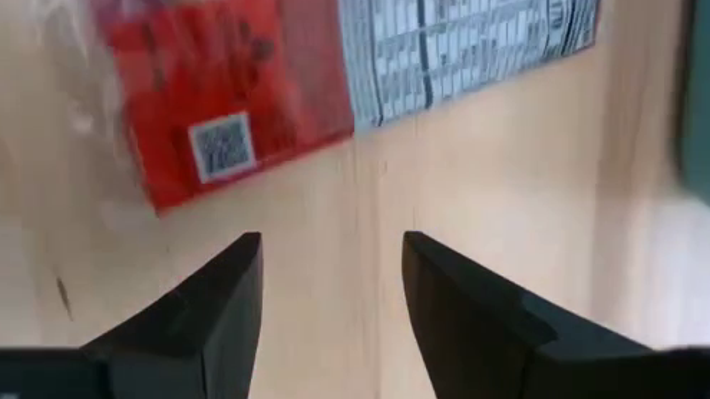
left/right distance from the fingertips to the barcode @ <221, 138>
0.026 m left
